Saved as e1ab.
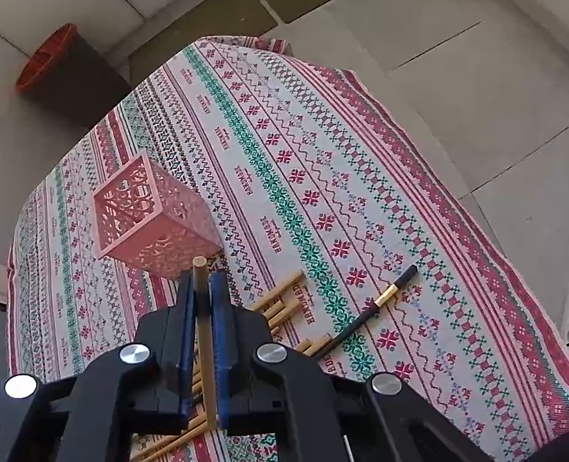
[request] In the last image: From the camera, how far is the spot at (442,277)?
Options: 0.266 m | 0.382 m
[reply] 0.266 m
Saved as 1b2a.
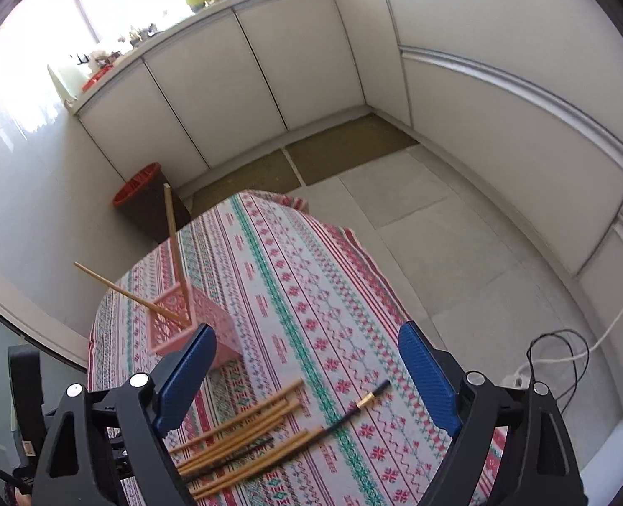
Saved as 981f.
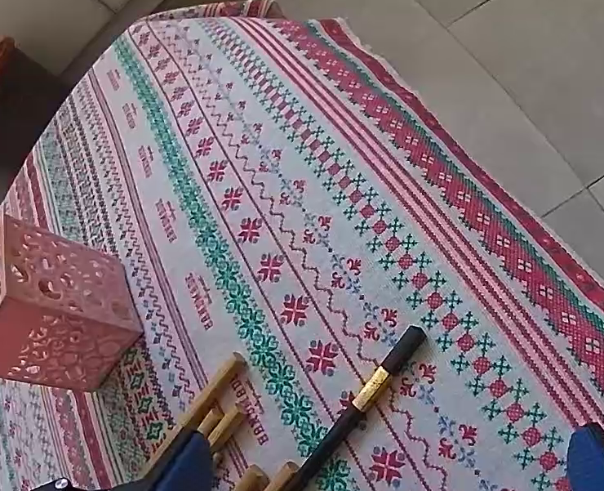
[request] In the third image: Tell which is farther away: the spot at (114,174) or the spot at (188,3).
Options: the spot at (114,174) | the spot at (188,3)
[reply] the spot at (188,3)
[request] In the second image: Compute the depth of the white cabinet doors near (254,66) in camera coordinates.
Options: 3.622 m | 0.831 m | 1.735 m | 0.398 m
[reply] 0.831 m
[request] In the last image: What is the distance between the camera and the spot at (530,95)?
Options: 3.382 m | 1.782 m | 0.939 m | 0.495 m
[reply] 0.495 m
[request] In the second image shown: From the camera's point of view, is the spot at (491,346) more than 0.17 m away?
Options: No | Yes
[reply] Yes
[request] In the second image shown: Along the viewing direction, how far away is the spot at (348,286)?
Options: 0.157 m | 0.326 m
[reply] 0.326 m
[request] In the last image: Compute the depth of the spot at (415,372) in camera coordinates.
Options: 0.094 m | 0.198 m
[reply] 0.198 m
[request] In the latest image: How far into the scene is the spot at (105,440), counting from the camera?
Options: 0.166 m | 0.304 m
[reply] 0.304 m
